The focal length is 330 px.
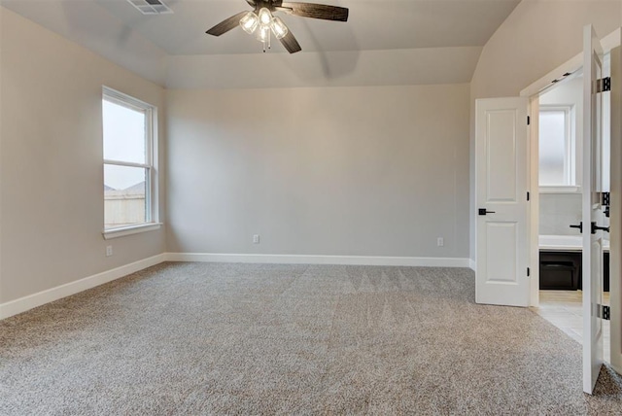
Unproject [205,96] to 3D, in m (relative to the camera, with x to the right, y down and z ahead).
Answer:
(-1.66, -1.75, 5.21)

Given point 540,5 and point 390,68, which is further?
point 390,68

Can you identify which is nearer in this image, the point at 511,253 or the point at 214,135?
the point at 511,253

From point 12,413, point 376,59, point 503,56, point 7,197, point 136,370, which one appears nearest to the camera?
point 12,413

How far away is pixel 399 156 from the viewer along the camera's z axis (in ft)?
16.2

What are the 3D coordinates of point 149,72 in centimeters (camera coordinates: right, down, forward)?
(-228, -191, 466)

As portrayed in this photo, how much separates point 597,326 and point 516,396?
2.30 ft

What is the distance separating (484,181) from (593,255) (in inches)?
60.0

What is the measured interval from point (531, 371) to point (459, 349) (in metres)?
0.42

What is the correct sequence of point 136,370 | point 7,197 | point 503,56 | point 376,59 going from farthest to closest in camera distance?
1. point 376,59
2. point 503,56
3. point 7,197
4. point 136,370

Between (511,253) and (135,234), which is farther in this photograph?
(135,234)

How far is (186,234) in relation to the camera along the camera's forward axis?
5.31 m

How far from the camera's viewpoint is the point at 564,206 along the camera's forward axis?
468cm

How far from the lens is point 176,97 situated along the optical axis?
5.23 m

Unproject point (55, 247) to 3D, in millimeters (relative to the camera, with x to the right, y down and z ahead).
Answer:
(-2619, 404, 3398)

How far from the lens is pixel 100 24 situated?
11.8ft

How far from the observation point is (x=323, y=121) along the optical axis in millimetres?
5031

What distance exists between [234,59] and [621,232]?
15.2ft

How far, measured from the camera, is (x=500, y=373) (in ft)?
6.55

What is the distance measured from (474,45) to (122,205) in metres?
5.13

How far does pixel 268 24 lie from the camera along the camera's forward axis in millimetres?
2703

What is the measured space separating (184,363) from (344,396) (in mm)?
1049

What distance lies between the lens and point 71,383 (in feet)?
6.21
